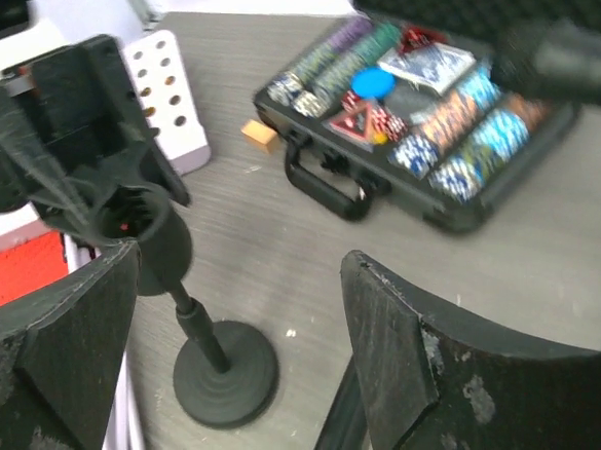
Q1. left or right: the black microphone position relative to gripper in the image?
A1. right

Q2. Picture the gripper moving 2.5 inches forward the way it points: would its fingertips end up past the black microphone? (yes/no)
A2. no

